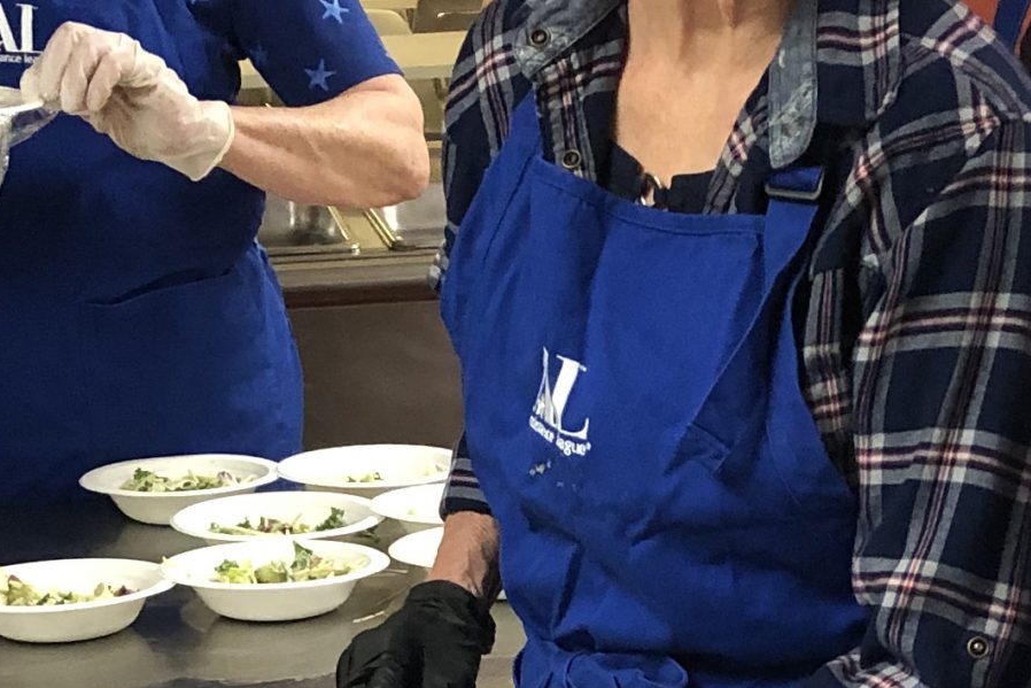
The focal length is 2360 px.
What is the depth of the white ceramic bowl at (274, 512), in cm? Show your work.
Edge pixels: (172, 520), (375, 510)
Physical span ≈ 19.2 cm
Span in pixels = √((375 - 172)² + (520 - 510)²) = 203 px
Distance = focal length × physical span / span in pixels = 2360 × 19.2 / 203 = 223.2 cm
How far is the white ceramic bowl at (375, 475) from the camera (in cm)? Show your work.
Edge pixels: (278, 471), (449, 471)
Physical span ≈ 17.5 cm
Span in pixels = 449 - 278 = 171 px
Distance = focal length × physical span / span in pixels = 2360 × 17.5 / 171 = 241.5 cm
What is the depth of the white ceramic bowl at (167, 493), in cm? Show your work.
Edge pixels: (80, 484), (277, 469)
Physical span ≈ 19.8 cm
Span in pixels = √((277 - 80)² + (484 - 469)²) = 198 px
Distance = focal length × physical span / span in pixels = 2360 × 19.8 / 198 = 236.0 cm
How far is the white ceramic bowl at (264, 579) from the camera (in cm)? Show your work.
Edge pixels: (165, 567), (388, 567)
Physical span ≈ 19.0 cm
Span in pixels = 388 - 165 = 223 px
Distance = focal length × physical span / span in pixels = 2360 × 19.0 / 223 = 201.1 cm
